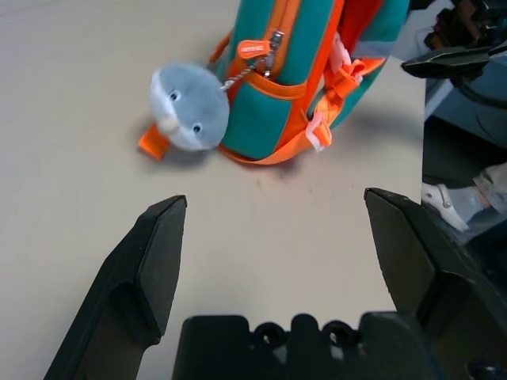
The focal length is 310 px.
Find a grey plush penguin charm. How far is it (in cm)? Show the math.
Position in the image: (186, 106)
Opposite edges: (189, 63), (189, 150)
Apparent size = 150 - 63 = 87 px
Physical size: about 7.6 cm
Depth = focal length * physical size / apparent size = 310 * 7.6 / 87 = 27.1 cm
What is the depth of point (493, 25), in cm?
30.6
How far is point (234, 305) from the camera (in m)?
0.242
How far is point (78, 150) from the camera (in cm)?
29.2
